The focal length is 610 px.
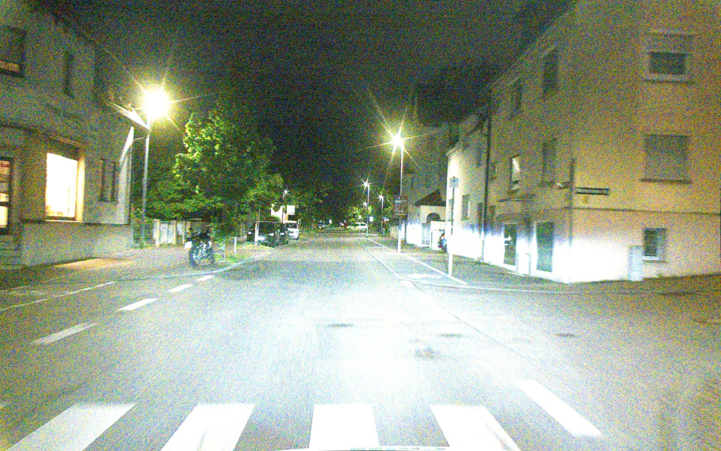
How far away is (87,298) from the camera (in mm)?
11959

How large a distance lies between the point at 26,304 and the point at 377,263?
14906 millimetres

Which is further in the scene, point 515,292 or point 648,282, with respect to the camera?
point 648,282

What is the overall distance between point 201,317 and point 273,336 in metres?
2.16

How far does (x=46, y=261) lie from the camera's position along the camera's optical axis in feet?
58.3

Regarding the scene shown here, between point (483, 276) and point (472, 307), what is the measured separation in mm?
6861

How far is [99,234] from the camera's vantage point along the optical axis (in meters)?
21.6

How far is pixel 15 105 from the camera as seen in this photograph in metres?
16.7

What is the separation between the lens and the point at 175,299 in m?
12.1

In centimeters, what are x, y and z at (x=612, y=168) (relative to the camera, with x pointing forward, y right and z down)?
(1671, 678, -139)

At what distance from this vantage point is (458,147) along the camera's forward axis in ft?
105

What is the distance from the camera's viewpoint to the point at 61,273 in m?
16.1

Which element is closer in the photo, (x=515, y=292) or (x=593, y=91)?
(x=515, y=292)

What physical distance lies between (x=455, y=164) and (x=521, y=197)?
13.1 m

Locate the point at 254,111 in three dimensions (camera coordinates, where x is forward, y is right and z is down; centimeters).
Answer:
(2421, -447, -418)

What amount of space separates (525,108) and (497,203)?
445 cm

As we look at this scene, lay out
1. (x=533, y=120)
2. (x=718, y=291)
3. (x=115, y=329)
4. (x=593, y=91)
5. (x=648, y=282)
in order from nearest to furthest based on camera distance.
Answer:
(x=115, y=329)
(x=718, y=291)
(x=648, y=282)
(x=593, y=91)
(x=533, y=120)

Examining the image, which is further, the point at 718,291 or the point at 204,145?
the point at 204,145

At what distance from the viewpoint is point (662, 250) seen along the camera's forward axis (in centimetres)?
1705

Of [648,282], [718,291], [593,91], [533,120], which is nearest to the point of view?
[718,291]

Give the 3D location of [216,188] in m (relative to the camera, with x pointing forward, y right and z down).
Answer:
(22.95, -5.68, -1.22)

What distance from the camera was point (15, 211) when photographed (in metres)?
17.4

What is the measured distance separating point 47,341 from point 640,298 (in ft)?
35.7
